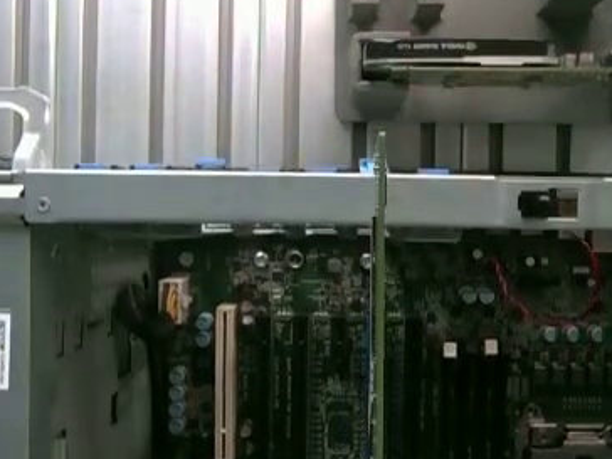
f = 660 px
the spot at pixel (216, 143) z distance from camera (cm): 39
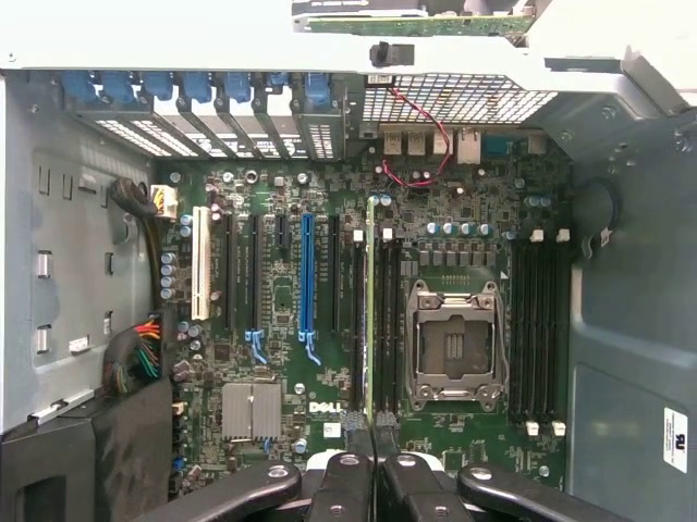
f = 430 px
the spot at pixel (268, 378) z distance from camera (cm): 34
